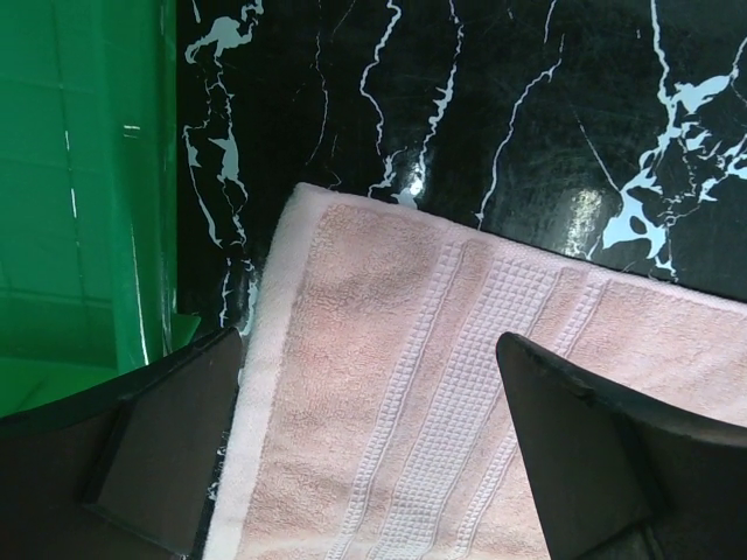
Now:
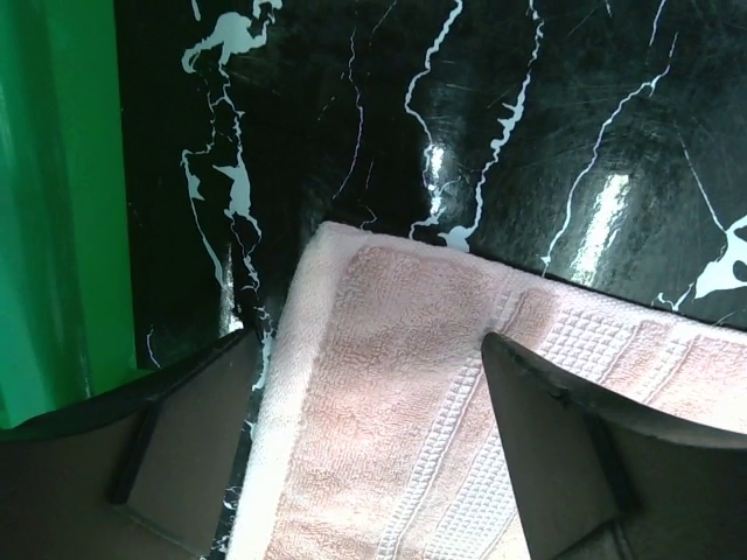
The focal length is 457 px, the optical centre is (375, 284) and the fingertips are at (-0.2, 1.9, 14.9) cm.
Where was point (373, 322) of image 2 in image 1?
[341, 269]
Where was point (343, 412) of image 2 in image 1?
[318, 352]
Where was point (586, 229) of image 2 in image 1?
[509, 190]
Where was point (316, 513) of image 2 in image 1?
[297, 453]
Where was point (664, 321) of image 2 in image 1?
[580, 268]
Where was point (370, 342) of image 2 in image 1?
[339, 287]
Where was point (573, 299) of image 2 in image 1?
[505, 248]
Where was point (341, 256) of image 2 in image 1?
[313, 211]
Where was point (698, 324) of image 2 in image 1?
[608, 271]
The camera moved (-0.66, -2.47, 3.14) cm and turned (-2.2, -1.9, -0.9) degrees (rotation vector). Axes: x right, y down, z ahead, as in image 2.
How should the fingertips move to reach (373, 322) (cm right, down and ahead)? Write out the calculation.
Match in image 1: (341, 269)
Lens distortion: small
Corrected for the turn = (341, 269) rotated by (2.2, 1.9, 0.9) degrees = (357, 251)
Disparity in y = 251 − 322 = -71 px
Pixels from centre = 251 − 284 = -33 px
Depth = (focal length × move down − pixels from centre × move ahead) ÷ disparity = (457 × (-2.47) − (-33) × 3.14) ÷ (-71) = (-1128.79 − (-103.62)) ÷ (-71) = -1025.17 ÷ (-71) = 14.4 cm
Right of the camera = (x − centre x) × depth ÷ focal length = (373 − 375) × 14.4 ÷ 457 = -0.1 cm
Down from the camera = (y − centre y) × depth ÷ focal length = (322 − 284) × 14.4 ÷ 457 = 1.2 cm
Offset = (right, down, depth) − fingertips = (-0.1, 1.2, 14.4) − (-0.2, 1.9, 14.9) = (0.1, -0.7, -0.5) cm
Is that point where the fingertips would close? yes
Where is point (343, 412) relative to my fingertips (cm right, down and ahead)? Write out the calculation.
Match in image 1: (318, 352)
Lens distortion: small
Corrected for the turn = (318, 352) rotated by (2.2, 1.9, 0.9) degrees = (333, 333)
Disparity in y = 333 − 412 = -79 px
Pixels from centre = 333 − 284 = 49 px
Depth = (focal length × move down − pixels from centre × move ahead) ÷ disparity = (457 × (-2.47) − 49 × 3.14) ÷ (-79) = (-1128.79 − 153.86) ÷ (-79) = -1282.65 ÷ (-79) = 16.2 cm
Right of the camera = (x − centre x) × depth ÷ focal length = (343 − 375) × 16.2 ÷ 457 = -1.1 cm
Down from the camera = (y − centre y) × depth ÷ focal length = (412 − 284) × 16.2 ÷ 457 = 4.5 cm
Offset = (right, down, depth) − fingertips = (-1.1, 4.5, 16.2) − (-0.2, 1.9, 14.9) = (-0.9, 2.6, 1.3) cm
Is that point where the fingertips would close? no
